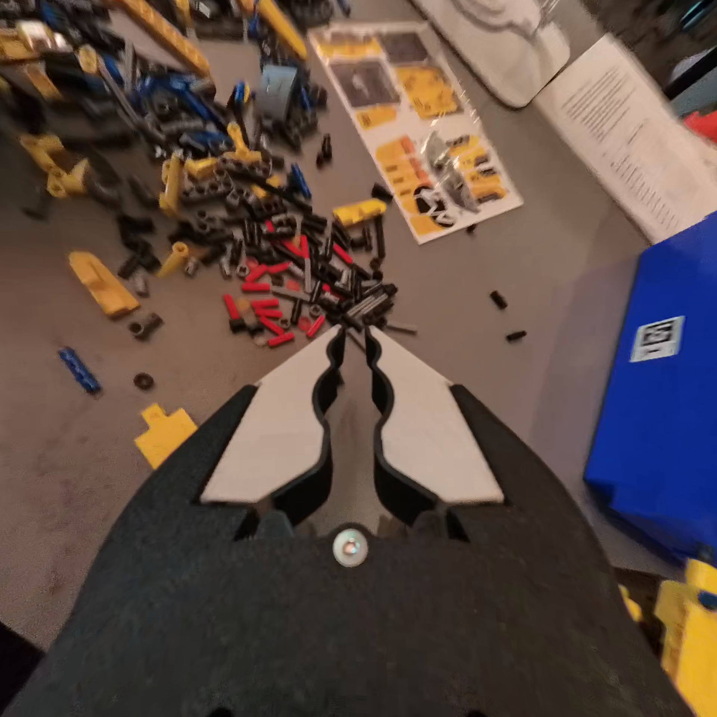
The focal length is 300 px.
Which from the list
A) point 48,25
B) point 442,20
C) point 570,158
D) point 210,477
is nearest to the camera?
point 210,477

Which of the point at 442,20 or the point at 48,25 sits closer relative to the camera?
the point at 48,25

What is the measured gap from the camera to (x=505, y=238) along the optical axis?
0.262 metres

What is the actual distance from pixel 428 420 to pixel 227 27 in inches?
11.44

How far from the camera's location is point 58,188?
0.157 m

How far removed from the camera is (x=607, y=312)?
28.9cm

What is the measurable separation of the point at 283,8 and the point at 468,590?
359 millimetres

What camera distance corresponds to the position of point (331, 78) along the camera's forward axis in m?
0.232

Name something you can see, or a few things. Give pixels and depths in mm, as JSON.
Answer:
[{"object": "yellow sticker sheet", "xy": [419, 128], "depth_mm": 253}, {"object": "white printed sheet", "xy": [628, 128], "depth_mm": 362}, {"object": "yellow assembly", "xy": [686, 620], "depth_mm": 104}]

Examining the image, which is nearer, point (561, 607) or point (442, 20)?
point (561, 607)

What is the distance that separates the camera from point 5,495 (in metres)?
0.131

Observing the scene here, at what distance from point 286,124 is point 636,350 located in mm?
334

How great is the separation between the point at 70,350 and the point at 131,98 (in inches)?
5.98

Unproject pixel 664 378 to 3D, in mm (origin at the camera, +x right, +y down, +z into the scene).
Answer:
(231, 15, 226)

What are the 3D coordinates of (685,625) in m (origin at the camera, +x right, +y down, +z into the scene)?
(0.113, 0.092, 0.104)

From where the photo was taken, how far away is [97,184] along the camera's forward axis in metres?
0.159

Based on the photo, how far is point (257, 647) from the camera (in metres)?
0.041

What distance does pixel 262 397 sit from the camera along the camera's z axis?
0.091 meters
